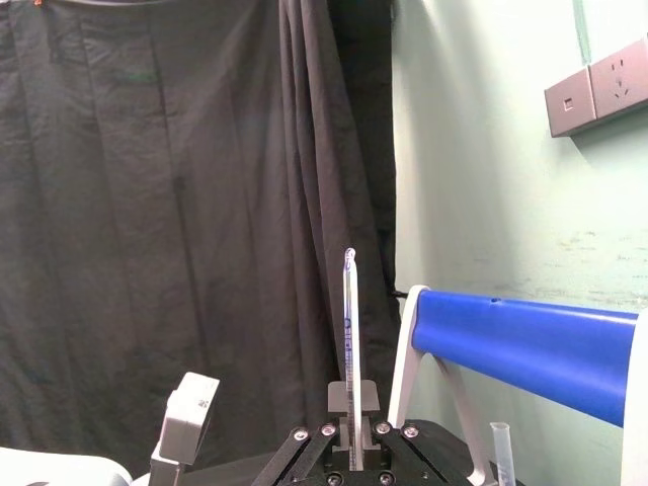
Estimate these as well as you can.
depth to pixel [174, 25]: 1136 mm.
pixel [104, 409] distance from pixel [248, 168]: 786 mm.
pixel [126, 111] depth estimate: 1122 mm.
